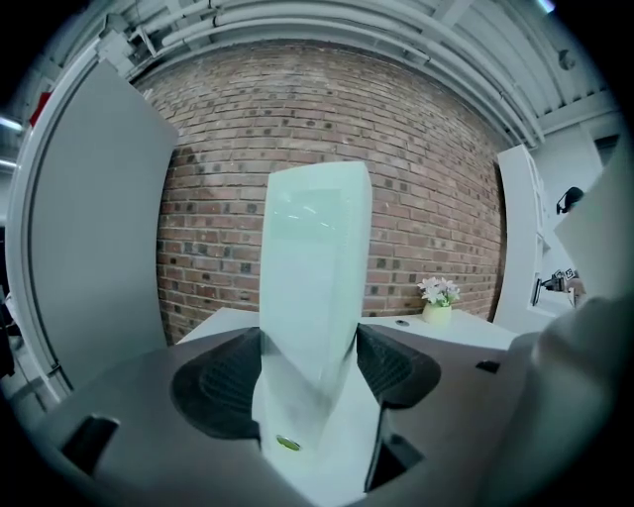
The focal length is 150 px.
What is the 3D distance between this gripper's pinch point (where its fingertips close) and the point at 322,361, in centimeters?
3.8

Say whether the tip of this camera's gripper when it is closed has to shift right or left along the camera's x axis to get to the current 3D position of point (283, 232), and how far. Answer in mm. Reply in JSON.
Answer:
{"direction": "left", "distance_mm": 24}

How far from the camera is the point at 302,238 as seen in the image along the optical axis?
75mm

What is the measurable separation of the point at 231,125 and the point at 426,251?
1092 millimetres

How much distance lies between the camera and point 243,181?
0.53 m

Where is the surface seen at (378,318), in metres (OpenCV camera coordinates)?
(0.276, 0.275, 0.574)

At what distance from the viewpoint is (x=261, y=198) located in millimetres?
546

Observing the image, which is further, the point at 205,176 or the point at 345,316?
the point at 205,176

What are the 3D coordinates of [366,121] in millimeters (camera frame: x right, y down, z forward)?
(250, -635, 553)

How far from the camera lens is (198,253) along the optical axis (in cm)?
53.6

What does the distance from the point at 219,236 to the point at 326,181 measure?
0.61 metres

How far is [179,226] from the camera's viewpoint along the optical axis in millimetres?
520

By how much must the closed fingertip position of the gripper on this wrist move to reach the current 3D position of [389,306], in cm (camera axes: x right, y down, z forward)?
(33.8, 18.8, 50.5)

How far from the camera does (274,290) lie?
80 mm

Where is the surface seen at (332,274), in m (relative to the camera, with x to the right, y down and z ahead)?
(0.009, 0.010, 0.071)

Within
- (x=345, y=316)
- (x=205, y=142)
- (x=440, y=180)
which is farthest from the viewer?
(x=440, y=180)

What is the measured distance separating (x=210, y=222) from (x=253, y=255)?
233mm

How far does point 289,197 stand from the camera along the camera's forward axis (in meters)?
0.08

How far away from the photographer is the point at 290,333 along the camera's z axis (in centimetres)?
7.8

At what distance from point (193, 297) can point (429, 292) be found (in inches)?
39.07

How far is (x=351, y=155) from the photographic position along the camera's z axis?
0.56 m

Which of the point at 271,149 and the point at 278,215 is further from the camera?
the point at 271,149

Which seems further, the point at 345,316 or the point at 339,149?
the point at 339,149

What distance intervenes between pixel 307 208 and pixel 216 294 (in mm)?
657

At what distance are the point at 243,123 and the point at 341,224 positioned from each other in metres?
0.80

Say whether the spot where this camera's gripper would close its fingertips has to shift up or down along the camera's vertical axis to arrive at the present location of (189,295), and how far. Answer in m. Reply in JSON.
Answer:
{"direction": "down", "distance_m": 0.135}

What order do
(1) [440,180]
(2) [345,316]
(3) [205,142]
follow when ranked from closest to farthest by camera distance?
1. (2) [345,316]
2. (3) [205,142]
3. (1) [440,180]
